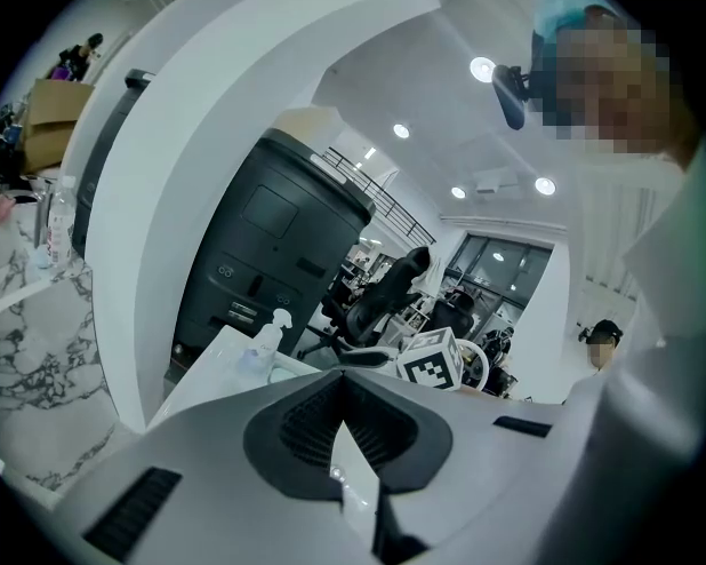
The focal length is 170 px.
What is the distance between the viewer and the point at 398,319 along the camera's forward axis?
9.645ft

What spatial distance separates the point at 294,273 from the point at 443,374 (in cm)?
54.3

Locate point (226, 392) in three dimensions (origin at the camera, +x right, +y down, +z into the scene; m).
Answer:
(-0.238, 0.210, 0.247)

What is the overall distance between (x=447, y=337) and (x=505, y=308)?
217.28 inches

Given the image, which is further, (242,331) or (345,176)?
(242,331)

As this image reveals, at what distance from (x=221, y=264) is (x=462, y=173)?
6204 mm

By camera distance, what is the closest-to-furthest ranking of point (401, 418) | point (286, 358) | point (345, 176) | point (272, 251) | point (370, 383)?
point (401, 418) < point (370, 383) < point (286, 358) < point (345, 176) < point (272, 251)

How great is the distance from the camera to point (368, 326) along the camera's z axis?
1.150 m

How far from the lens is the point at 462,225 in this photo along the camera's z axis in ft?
18.543

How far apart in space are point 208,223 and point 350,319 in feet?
3.010

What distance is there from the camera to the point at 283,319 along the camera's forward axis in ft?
1.059

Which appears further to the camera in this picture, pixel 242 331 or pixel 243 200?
pixel 242 331

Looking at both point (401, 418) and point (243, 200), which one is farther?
point (243, 200)

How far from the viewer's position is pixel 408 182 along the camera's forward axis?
559.9 centimetres

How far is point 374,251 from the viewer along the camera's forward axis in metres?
6.042

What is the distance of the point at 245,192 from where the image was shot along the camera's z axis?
0.449 m

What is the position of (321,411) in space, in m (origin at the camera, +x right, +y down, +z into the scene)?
(-0.017, 0.071, 0.081)

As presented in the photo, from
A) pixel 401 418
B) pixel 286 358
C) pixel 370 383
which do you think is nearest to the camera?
pixel 401 418

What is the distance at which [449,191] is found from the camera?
5206 mm

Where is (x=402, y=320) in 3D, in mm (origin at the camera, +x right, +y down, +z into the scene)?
(867, 666, 2909)

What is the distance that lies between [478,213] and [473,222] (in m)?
0.352

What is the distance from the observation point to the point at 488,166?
3464mm

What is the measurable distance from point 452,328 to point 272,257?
1509 millimetres
